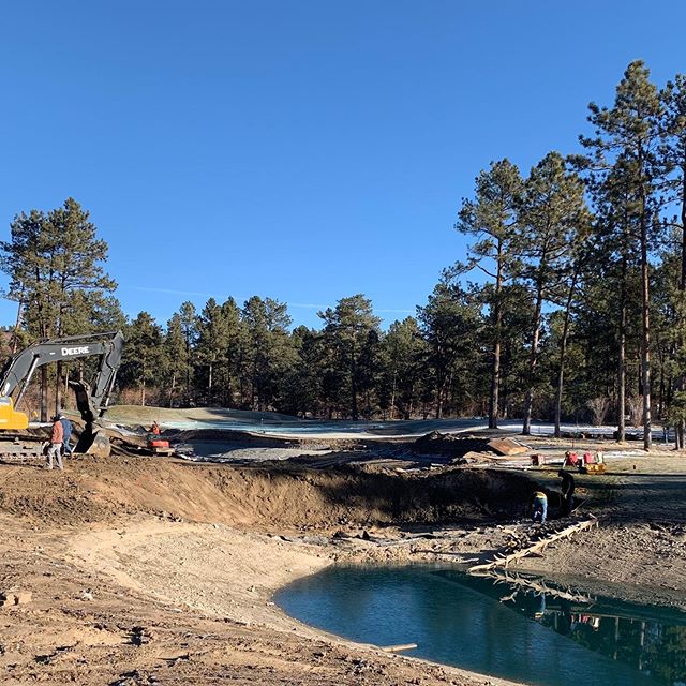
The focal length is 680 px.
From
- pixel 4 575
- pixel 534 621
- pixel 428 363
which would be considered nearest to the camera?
pixel 4 575

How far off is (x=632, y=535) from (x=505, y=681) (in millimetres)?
10582

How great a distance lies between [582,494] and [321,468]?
9.72m

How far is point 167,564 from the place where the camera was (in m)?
16.1

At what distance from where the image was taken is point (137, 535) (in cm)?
1728

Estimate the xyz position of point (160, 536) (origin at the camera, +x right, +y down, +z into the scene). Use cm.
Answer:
(-477, 505, 1766)

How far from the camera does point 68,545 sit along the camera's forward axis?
15.2m

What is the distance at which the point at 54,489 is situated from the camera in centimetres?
1902

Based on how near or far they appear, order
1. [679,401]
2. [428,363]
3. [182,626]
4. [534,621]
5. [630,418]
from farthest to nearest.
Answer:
[428,363] > [630,418] > [679,401] > [534,621] > [182,626]

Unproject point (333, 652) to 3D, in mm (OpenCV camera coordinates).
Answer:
(-122, 4125, 9023)

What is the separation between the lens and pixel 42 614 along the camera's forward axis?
9039 millimetres

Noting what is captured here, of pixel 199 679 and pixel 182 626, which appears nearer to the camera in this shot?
pixel 199 679

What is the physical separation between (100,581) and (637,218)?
1154 inches

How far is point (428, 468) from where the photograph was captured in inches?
1142

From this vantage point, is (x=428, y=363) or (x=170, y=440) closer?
(x=170, y=440)

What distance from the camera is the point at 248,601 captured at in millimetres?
14961

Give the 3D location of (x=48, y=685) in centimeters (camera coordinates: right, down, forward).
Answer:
(-284, 330, 652)

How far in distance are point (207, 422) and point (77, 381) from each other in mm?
45369

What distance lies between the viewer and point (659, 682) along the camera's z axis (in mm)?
12180

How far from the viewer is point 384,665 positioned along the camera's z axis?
8.57 meters

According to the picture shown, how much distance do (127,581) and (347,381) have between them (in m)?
65.5

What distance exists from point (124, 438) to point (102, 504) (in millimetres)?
15072

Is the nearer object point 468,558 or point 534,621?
point 534,621
